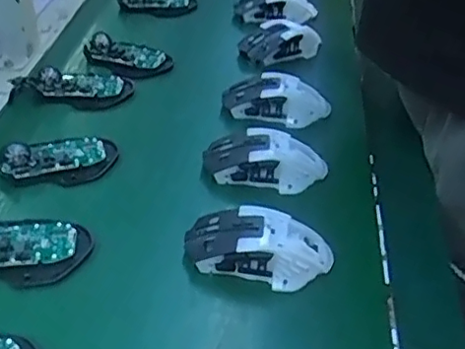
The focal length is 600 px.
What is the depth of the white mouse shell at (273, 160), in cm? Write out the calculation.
Edges: (204, 150), (328, 171)
Physical size ≈ 12.0 cm
Size in pixels = √((328 − 204)² + (171 − 150)²) = 126 px
Distance from the camera = focal length × physical size ÷ size in pixels = 600 × 12.0 ÷ 126 = 57.1 cm
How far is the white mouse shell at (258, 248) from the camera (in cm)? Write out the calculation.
Edges: (189, 229), (333, 264)
Physical size ≈ 11.9 cm
Size in pixels = √((333 − 189)² + (264 − 229)²) = 148 px
Distance from the camera = focal length × physical size ÷ size in pixels = 600 × 11.9 ÷ 148 = 48.2 cm
